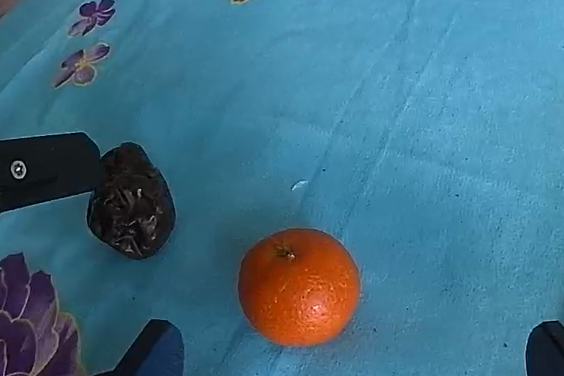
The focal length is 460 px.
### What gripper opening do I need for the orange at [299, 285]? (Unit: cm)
around 3.8 cm

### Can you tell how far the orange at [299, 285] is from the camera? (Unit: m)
around 0.133 m

